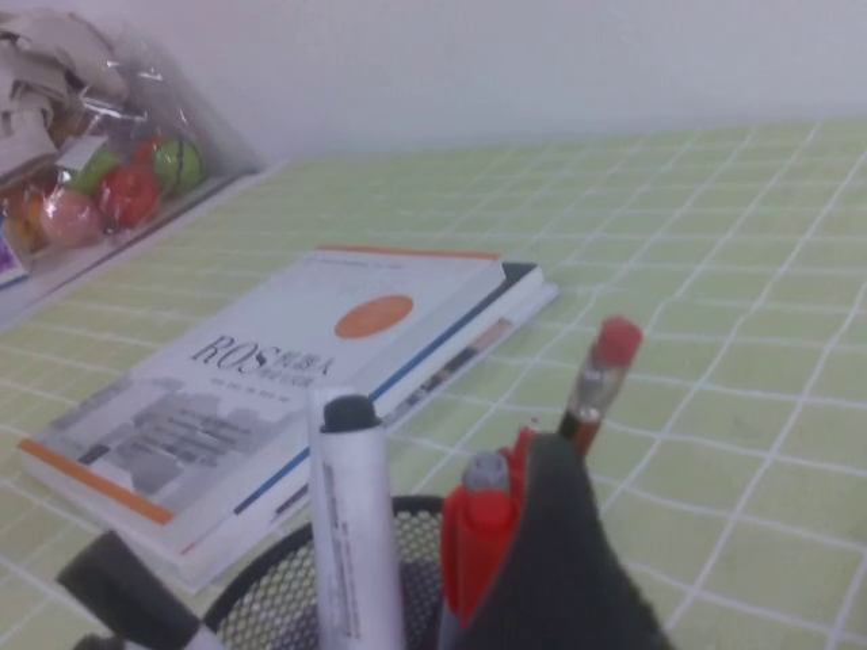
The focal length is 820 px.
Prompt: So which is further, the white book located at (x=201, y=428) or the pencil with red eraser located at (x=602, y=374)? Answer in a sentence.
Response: Seen from the camera, of the white book located at (x=201, y=428) and the pencil with red eraser located at (x=602, y=374) the further one is the white book.

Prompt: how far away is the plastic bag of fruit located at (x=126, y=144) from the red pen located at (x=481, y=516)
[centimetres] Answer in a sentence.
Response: Going straight from the red pen located at (x=481, y=516) to the plastic bag of fruit located at (x=126, y=144) covers 119.8 centimetres.

